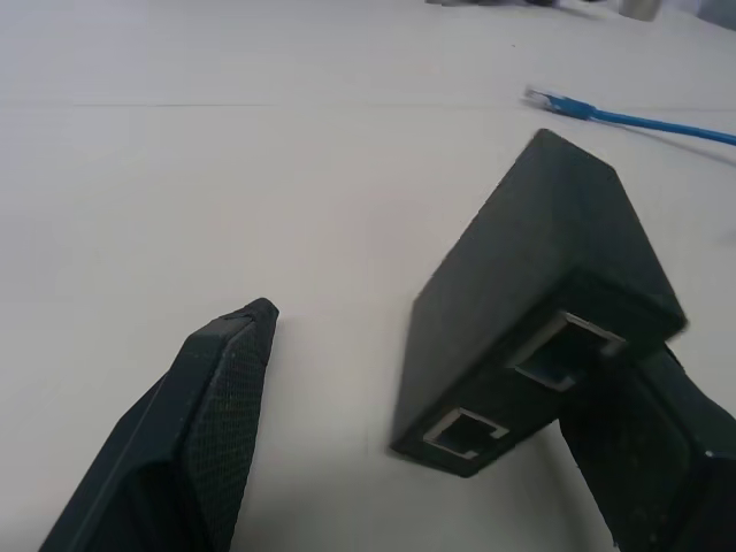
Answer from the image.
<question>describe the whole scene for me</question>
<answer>a dark, box-shaped object with two square openings on its end sits between two black gripper fingers, over a plain white surface. a blue cable with a clear plug lies on the surface toward the upper right. a few blurry things are cut off along the top edge.</answer>
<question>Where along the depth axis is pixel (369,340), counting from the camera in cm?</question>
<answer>11.1 cm</answer>
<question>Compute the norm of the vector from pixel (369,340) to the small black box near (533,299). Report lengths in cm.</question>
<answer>5.6 cm</answer>
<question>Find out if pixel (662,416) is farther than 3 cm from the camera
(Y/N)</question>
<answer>Y</answer>
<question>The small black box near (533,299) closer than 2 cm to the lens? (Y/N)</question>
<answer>N</answer>
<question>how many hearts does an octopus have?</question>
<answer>an octopus has three hearts.</answer>
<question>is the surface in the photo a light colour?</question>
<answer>yes, it's white</answer>
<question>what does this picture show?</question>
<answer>it shows a black gripper over a white surface with a dark box-shaped block between its fingers and a blue cable in the background.</answer>
